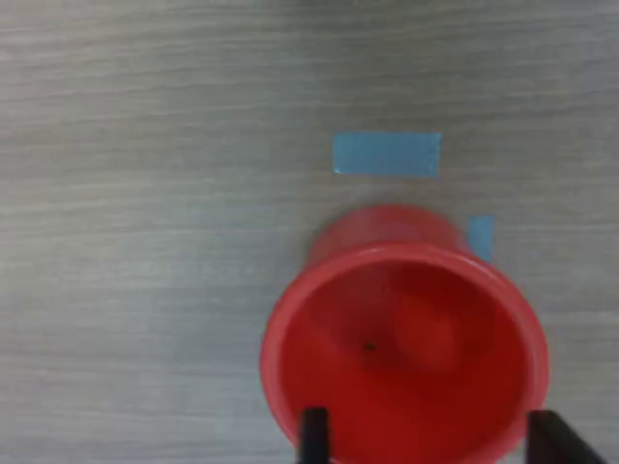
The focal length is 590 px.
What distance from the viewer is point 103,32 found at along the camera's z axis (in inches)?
9.33

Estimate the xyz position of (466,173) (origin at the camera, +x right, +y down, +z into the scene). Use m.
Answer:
(0.066, -0.025, 0.247)

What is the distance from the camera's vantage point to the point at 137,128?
0.249 metres

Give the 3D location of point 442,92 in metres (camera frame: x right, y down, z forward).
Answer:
(0.053, -0.056, 0.236)

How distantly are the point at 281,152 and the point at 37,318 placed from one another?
145 millimetres

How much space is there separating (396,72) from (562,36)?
2.48 inches

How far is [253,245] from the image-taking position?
0.869 ft

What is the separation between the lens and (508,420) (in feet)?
0.679

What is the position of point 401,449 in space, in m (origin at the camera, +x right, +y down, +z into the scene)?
(0.035, 0.082, 0.225)

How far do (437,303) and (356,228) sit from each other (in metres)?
0.063

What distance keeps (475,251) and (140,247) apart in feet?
0.490

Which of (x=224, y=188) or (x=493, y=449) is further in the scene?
(x=224, y=188)

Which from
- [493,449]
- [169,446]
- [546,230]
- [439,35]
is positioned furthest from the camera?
[169,446]

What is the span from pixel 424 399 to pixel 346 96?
13.0 cm

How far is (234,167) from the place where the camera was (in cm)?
25.3

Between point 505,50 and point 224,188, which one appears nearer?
point 505,50

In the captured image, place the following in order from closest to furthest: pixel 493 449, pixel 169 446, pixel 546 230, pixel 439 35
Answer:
pixel 493 449 → pixel 439 35 → pixel 546 230 → pixel 169 446

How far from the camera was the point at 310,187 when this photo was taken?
253 mm

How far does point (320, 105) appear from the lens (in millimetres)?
241

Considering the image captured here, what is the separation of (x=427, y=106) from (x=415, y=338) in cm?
10.3

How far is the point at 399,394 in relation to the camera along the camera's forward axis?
25.5 cm

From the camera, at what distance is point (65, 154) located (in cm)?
25.6

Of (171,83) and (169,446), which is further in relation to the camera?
(169,446)
